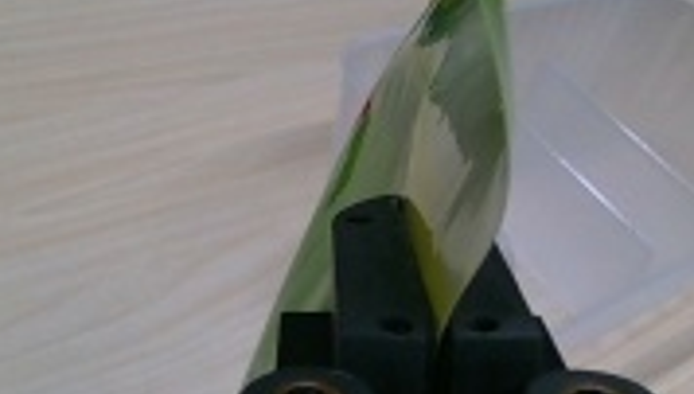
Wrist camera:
Input: Pick the farther one: pixel (485, 275) or pixel (192, 380).
a) pixel (485, 275)
b) pixel (192, 380)
Output: b)
Input: What's the distance from my viewpoint to pixel (76, 64)?
a) 18 inches
b) 35 inches
c) 9 inches
d) 67 inches
Output: a)
Input: From this vantage point, how far off is pixel (212, 29)?
a) 10 inches
b) 20 inches
Output: b)
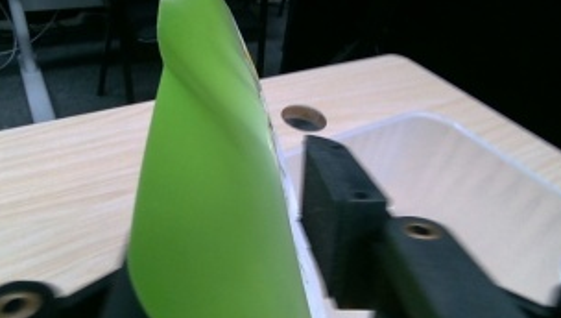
Input: Pick the farther one: pixel (386, 71) or pixel (106, 82).
a) pixel (386, 71)
b) pixel (106, 82)
Output: b)
Input: What's the distance from my viewpoint to pixel (469, 200)?
a) 12 inches
b) 7 inches
Output: a)
Input: From this vantage point, how far off is pixel (549, 119)?
a) 32 inches
b) 59 inches
Output: a)
